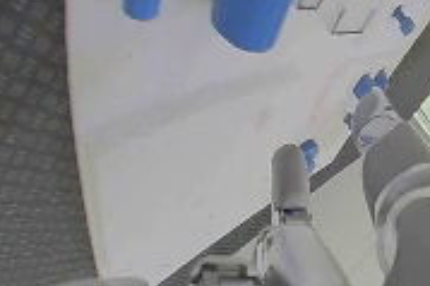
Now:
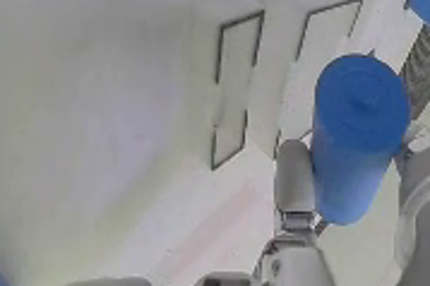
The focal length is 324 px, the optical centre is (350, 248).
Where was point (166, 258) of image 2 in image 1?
[225, 82]
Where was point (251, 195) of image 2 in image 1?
[289, 79]
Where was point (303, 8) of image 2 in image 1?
out of view
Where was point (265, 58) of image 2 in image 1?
out of view
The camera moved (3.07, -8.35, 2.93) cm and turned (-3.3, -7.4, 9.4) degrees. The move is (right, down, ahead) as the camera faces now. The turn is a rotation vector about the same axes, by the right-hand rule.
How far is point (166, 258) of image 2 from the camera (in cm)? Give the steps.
Same point in image 1: (225, 82)
Lens distortion: too large to triangulate
Depth ≈ 15.4 cm
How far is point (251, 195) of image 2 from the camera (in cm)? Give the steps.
Same point in image 1: (289, 79)
Lens distortion: too large to triangulate
Depth ≈ 20.5 cm
